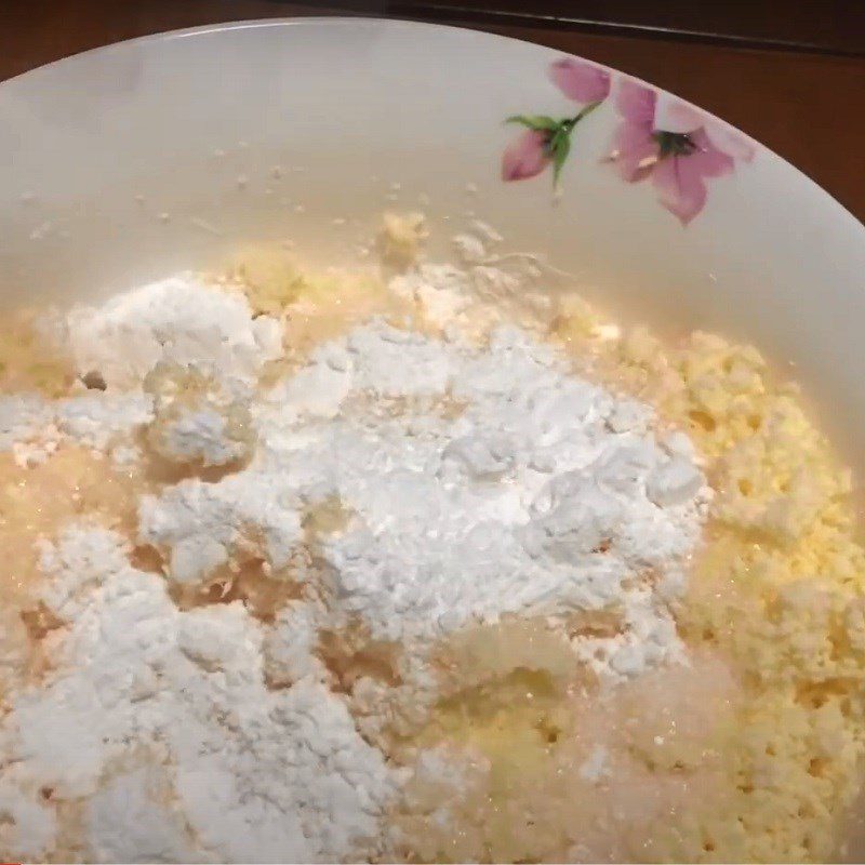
The depth of the clump of flour seen at (456,490) is 11.8 inches.
The real-world length of the clump of flour seen at (456,490) comes to approximately 4.3 inches.
